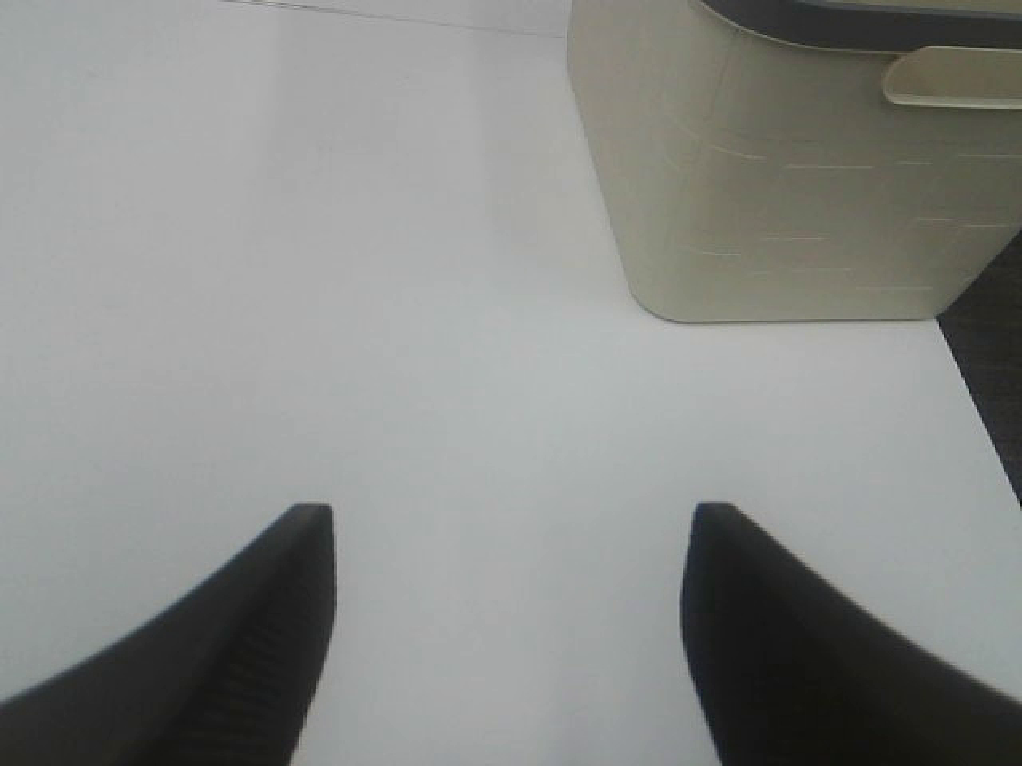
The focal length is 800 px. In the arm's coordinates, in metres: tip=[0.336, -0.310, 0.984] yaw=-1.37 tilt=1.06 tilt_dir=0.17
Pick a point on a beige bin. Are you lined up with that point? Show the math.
Beige bin: at (784, 160)
Going straight down, the gripper lands: below the image
Error right in the image ≈ 0.141 m
Error up in the image ≈ 0.259 m
Image right, in the arm's axes = (cos(yaw), sin(yaw)) = (cos(-1.37), sin(-1.37)) = (0.199, -0.980)
Image up, in the arm's axes = (-sin(yaw), cos(yaw)) = (0.980, 0.199)
Move = error right · image right + error up · image up = 0.141 · (0.199, -0.980) + 0.259 · (0.980, 0.199) = (0.282, -0.087) m
Goal = tip + move = (0.336, -0.310) + (0.282, -0.087) = (0.618, -0.397) m
Length of the move = √(0.282² + (-0.087)²) = 0.295 m
Lined up (within 0.02 m)? 0.295 ≥ 0.02, so no
